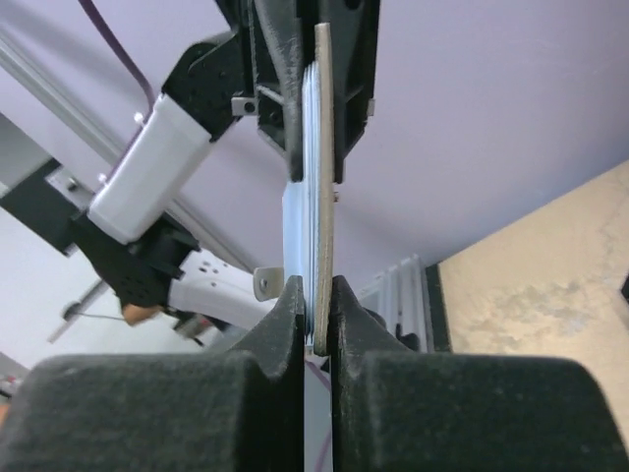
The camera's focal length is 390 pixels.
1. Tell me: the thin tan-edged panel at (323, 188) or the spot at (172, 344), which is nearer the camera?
Pretty sure it's the thin tan-edged panel at (323, 188).
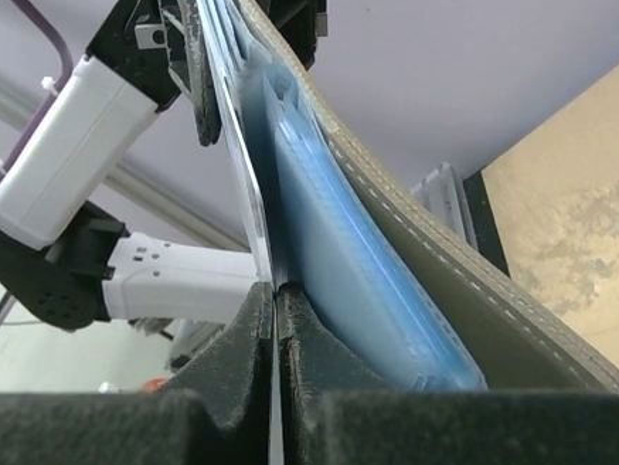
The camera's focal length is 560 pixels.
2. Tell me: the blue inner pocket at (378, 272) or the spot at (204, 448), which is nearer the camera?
Pretty sure it's the spot at (204, 448).
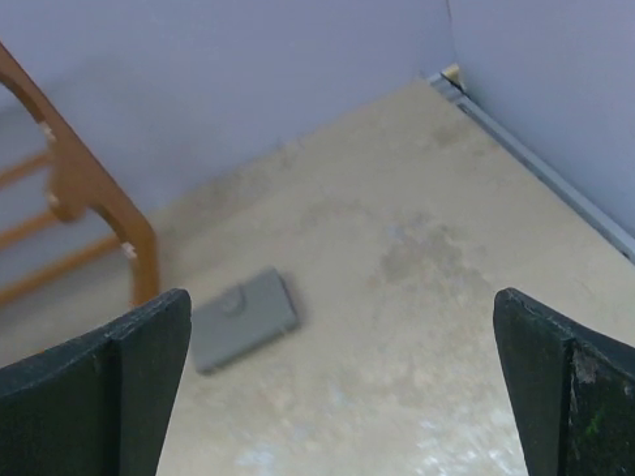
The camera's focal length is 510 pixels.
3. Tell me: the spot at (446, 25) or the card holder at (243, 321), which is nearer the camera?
Pretty sure it's the card holder at (243, 321).
